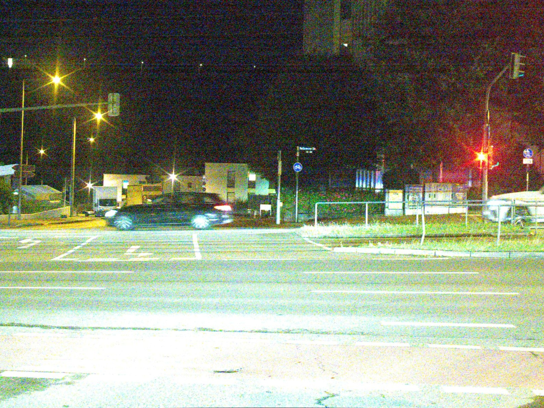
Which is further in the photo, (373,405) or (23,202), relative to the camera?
(23,202)

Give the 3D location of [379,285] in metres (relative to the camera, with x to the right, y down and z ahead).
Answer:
(1.69, 1.26, 18.27)

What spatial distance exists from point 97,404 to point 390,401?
2165mm

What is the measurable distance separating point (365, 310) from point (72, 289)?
4563mm

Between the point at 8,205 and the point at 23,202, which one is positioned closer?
the point at 8,205

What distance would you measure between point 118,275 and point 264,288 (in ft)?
10.9

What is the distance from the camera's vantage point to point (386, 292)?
17.0 meters

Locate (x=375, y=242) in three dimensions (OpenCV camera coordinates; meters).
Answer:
(2.68, 0.99, 30.16)

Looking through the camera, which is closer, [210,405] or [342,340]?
[210,405]

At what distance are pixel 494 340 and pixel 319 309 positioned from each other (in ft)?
9.80

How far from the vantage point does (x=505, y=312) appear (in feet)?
48.8

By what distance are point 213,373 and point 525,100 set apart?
155 ft

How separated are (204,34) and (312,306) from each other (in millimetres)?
16961

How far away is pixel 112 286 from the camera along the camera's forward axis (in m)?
17.9

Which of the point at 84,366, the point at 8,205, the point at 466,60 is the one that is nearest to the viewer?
the point at 84,366

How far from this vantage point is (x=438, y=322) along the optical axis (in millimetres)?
13749

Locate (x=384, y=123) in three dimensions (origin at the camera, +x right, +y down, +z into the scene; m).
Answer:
(5.70, -4.06, 59.17)

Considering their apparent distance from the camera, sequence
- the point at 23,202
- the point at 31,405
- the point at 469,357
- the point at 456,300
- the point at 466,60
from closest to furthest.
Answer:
the point at 31,405 < the point at 469,357 < the point at 456,300 < the point at 466,60 < the point at 23,202

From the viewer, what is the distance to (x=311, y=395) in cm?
885

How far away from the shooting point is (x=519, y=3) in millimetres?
56080

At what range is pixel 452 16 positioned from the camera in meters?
53.8

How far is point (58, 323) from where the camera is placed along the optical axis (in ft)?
42.6

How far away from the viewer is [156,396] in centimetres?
874
